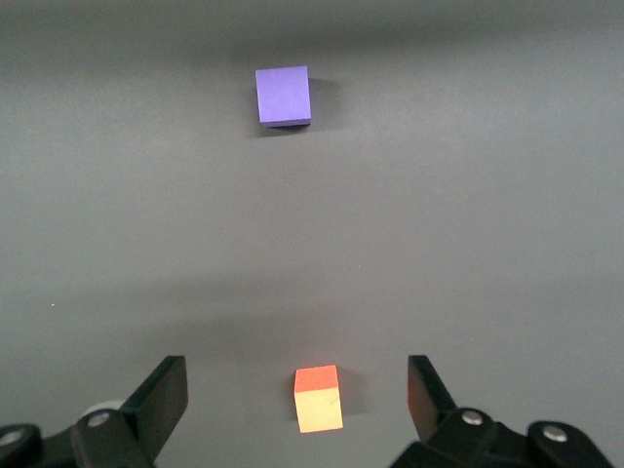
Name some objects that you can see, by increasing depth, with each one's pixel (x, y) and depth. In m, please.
1. purple cube: [283, 94], 0.446 m
2. orange cube: [317, 396], 0.517 m

